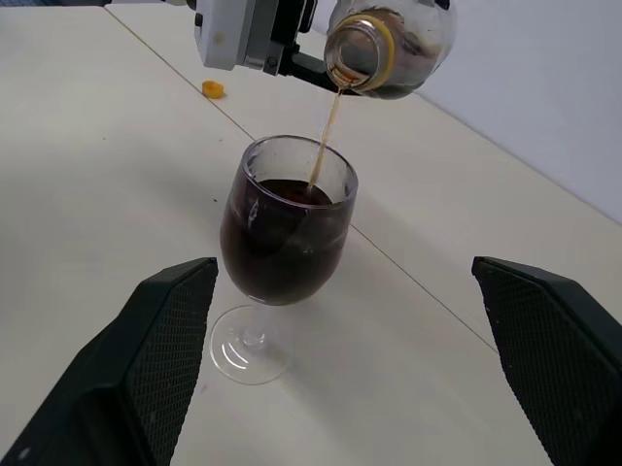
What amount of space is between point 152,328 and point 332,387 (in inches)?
10.18

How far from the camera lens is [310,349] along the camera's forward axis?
31.3cm

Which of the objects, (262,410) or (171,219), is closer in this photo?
(262,410)

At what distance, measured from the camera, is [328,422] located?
0.28m

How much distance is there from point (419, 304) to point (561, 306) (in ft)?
1.05

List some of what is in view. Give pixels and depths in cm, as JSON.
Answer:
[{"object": "small orange cap", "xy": [212, 89], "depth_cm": 53.3}, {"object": "drink", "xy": [287, 243], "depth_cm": 19.6}]

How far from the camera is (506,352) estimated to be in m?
0.09

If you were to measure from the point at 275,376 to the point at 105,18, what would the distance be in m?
0.67

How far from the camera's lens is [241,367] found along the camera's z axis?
0.29 metres

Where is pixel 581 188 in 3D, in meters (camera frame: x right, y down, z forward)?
(0.441, -0.071, 0.610)

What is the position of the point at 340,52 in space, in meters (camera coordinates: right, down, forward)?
(0.016, -0.088, 0.186)

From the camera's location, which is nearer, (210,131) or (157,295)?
(157,295)

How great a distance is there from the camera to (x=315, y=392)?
0.29m

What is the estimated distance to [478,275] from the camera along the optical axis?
101 mm

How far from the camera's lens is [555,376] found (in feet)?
0.23

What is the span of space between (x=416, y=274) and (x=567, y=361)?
346 mm

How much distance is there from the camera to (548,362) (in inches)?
2.82

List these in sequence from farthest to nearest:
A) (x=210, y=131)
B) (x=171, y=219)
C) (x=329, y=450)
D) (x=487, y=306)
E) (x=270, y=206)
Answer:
1. (x=210, y=131)
2. (x=171, y=219)
3. (x=329, y=450)
4. (x=270, y=206)
5. (x=487, y=306)
